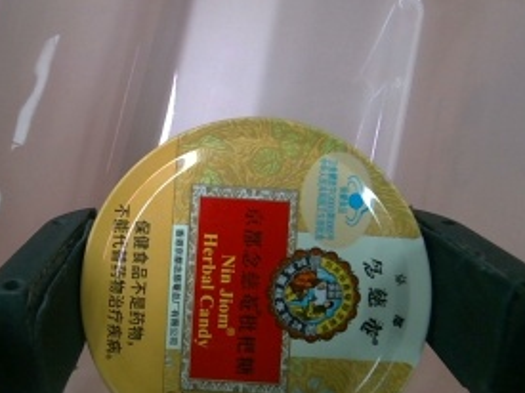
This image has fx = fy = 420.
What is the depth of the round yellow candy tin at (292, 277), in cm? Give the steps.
True size ≈ 6.4 cm
Edge pixels: (84, 277), (428, 277)
Size in pixels = 428 - 84 = 344 px
Distance = focal length * true size / size in pixels = 420 * 6.4 / 344 = 7.8 cm
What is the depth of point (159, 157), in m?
0.08
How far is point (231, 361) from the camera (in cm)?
7.6
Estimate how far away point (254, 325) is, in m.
0.08
